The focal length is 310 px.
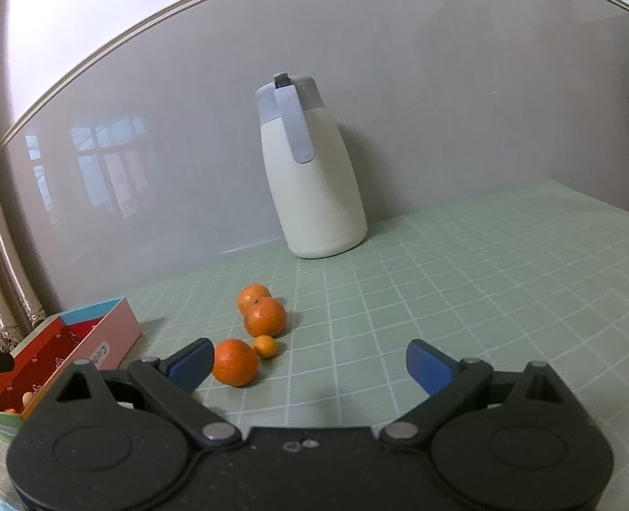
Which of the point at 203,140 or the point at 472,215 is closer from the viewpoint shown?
the point at 472,215

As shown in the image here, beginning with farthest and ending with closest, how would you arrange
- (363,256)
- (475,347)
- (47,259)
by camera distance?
(47,259)
(363,256)
(475,347)

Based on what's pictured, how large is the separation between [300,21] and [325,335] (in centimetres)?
51.8

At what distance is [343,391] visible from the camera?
20.0 cm

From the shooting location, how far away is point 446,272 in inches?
12.15

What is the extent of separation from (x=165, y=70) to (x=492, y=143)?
25.13 inches

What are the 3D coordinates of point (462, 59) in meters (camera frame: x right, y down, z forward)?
(0.275, -0.370, 0.443)

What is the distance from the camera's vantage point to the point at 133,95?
0.478 metres

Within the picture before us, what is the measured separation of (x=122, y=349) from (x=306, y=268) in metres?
0.272

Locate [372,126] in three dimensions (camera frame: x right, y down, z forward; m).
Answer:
(0.101, -0.224, 0.497)

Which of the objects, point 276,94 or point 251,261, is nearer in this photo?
point 276,94

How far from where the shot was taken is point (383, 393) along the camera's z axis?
187 mm

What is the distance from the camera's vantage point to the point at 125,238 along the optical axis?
1.893ft

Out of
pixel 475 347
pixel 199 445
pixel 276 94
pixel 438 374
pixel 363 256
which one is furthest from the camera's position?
pixel 363 256

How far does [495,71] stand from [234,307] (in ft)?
2.045

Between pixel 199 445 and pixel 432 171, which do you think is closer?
pixel 199 445

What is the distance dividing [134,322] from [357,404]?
0.326 m

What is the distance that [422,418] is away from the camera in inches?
2.30

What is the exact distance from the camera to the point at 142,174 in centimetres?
53.2

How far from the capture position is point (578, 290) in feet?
0.653

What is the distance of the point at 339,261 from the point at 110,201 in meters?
0.504

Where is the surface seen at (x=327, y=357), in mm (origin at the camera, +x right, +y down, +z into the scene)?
(11, 82, 240)

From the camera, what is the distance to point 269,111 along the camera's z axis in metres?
0.393
